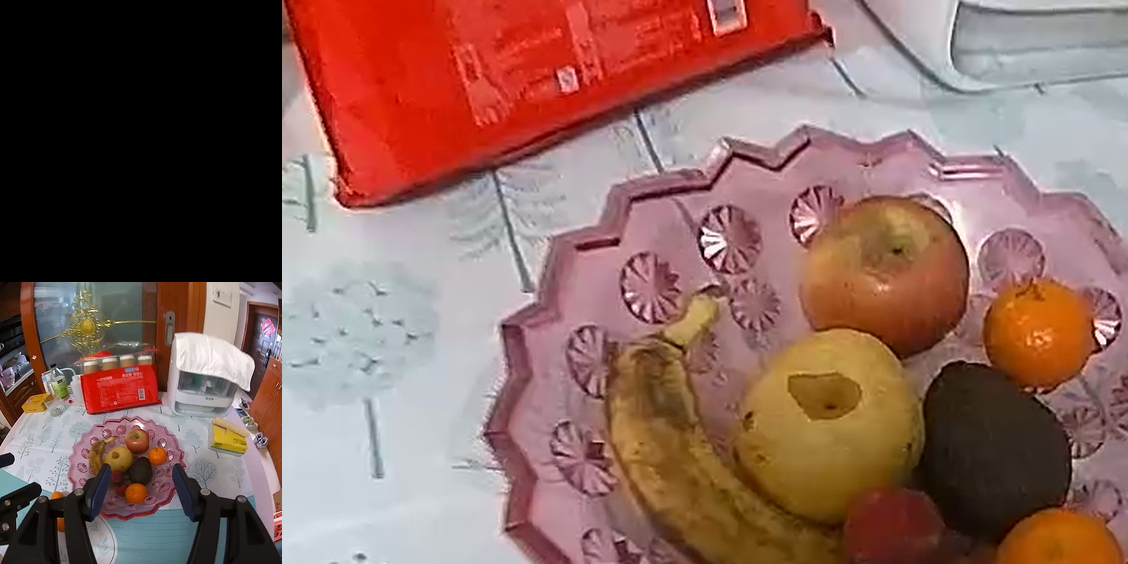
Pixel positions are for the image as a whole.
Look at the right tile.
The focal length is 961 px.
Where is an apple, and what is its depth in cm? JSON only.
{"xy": [882, 275], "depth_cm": 35.4}
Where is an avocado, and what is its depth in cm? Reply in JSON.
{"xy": [994, 445], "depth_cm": 32.8}
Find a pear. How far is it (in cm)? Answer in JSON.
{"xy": [829, 414], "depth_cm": 33.1}
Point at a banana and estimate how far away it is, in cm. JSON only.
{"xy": [692, 490], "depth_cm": 31.5}
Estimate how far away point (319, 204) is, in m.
0.472
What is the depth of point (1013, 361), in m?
0.358
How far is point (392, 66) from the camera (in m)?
0.414
